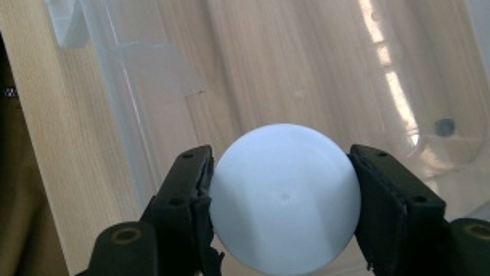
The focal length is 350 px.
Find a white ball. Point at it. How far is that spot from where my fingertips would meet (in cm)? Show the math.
Where the fingertips would meet: pixel (279, 167), depth: about 11.2 cm
White ball: pixel (283, 188), depth: about 8.8 cm
Ahead = object depth - fingertip depth = 8.8 - 11.2 = -2.4 cm
Right of the fingertips: about -0.1 cm
Down from the fingertips: about 0.4 cm
Distance = sqrt(ahead^2 + right^2 + down^2) = sqrt((-2.4)^2 + (-0.1)^2 + 0.4^2) = 2.4 cm
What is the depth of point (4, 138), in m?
0.234
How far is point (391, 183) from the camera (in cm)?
7.8
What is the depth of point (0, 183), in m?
0.233
